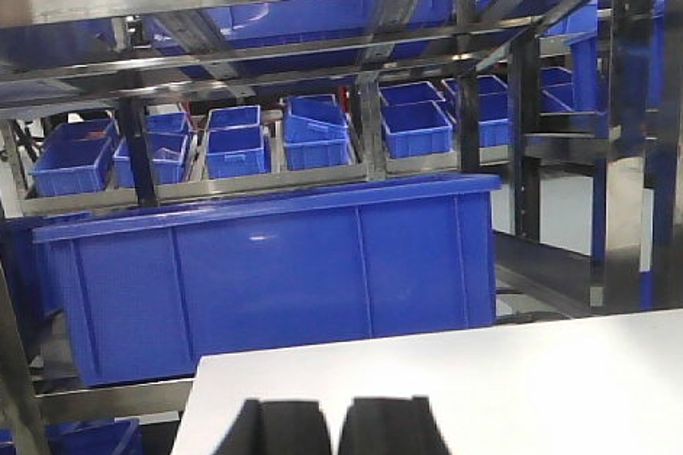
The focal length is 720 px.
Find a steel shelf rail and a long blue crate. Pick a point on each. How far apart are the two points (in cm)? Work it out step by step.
Steel shelf rail: pixel (614, 144), depth: about 70.7 cm
Long blue crate: pixel (356, 261), depth: about 72.8 cm
Offset across the image: about 27.8 cm
Depth offset = 72.8 - 70.7 = 2.1 cm
Distance = sqrt(offset across the image^2 + depth offset^2) = sqrt(27.8^2 + 2.1^2) = 27.9 cm
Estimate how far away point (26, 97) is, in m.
1.133
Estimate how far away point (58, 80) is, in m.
1.027
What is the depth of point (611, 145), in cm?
70.8
